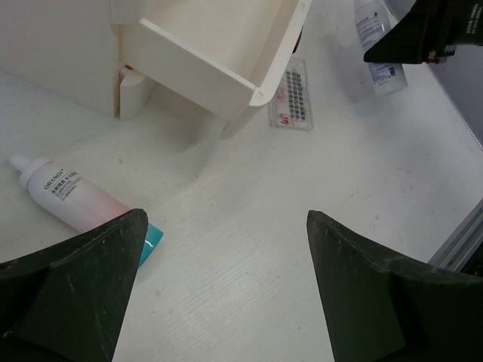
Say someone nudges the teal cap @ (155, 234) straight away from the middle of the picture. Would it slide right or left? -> left
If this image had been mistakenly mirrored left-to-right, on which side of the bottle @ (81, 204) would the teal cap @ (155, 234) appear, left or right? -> left
